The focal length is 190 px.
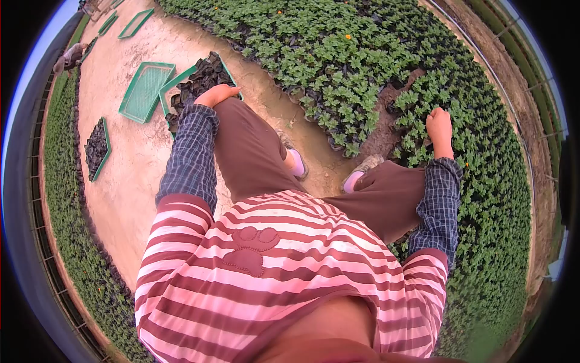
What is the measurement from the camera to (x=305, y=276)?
0.181 meters

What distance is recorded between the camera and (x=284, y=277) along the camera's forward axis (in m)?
0.177

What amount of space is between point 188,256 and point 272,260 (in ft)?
0.325

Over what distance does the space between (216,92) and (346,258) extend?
17.69 inches

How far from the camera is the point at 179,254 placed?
0.178 meters

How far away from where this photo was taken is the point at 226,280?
6.40 inches

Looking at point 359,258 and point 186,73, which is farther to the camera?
point 186,73

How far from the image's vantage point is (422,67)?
76.1 centimetres

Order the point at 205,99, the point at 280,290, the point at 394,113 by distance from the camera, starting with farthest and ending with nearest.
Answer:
the point at 394,113 > the point at 205,99 > the point at 280,290

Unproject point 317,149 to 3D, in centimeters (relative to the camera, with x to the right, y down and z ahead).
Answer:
(13.2, -14.6, 82.0)

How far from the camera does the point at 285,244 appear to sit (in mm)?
221

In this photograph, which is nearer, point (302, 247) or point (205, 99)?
point (302, 247)

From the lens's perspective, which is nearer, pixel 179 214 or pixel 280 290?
pixel 280 290

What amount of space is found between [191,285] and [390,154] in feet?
2.762

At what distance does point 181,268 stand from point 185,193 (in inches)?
4.93

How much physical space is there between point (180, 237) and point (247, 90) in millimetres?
830

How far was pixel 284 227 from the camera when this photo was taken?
9.82 inches

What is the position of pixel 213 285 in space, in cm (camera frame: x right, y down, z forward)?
(-7.5, 10.4, 15.5)

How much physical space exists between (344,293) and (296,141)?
2.340 ft

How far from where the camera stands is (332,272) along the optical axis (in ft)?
0.634

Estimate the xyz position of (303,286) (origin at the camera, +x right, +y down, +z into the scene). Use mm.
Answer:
(15, 106, 169)

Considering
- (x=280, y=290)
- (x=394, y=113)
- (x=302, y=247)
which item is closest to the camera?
(x=280, y=290)

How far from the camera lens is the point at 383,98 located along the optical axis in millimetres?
808
